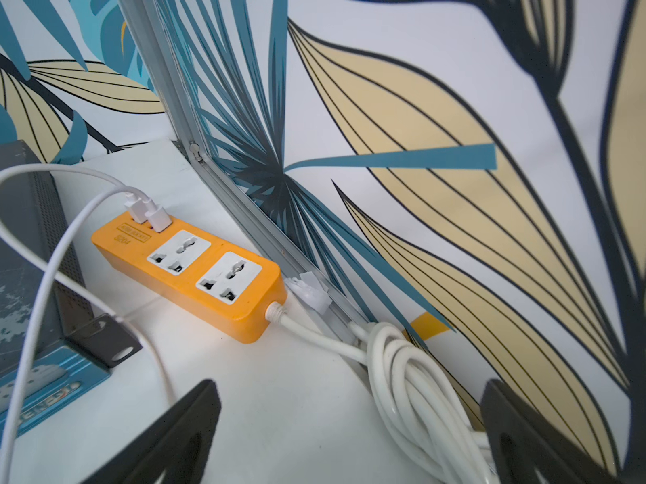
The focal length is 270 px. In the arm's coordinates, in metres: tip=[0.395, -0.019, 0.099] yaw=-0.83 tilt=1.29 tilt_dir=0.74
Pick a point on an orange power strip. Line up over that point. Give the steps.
Orange power strip: at (190, 268)
Going straight down, the gripper lands at: (349, 456)
Error right in the image ≈ -0.118 m
Error up in the image ≈ 0.097 m
Image right, in the arm's axes = (cos(yaw), sin(yaw)) = (cos(-0.83), sin(-0.83)) = (0.675, -0.738)
Image up, in the arm's axes = (-sin(yaw), cos(yaw)) = (0.738, 0.675)
Move = error right × image right + error up × image up = -0.118 × (0.675, -0.738) + 0.097 × (0.738, 0.675) = (-0.008, 0.153) m
New position = tip + move = (0.395, -0.019) + (-0.008, 0.153) = (0.387, 0.134) m
Distance to move = √((-0.008)² + 0.153²) = 0.153 m
Lined up to begin with (within 0.02 m)? 0.153 ≥ 0.02, so no
